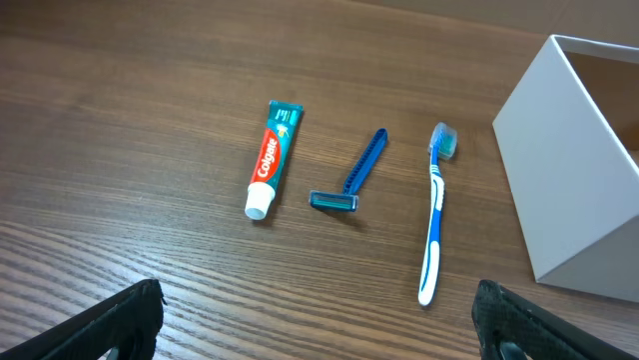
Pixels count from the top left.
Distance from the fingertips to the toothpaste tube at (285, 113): 25cm.
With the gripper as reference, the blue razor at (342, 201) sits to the right.
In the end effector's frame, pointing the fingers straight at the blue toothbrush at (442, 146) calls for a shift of 12cm to the right and 4cm down.
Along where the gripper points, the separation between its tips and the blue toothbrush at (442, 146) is 22cm.
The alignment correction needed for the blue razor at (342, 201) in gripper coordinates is 2cm to the right and 6cm down.
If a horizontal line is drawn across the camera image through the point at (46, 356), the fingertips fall above it.
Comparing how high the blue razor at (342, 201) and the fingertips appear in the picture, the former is higher.
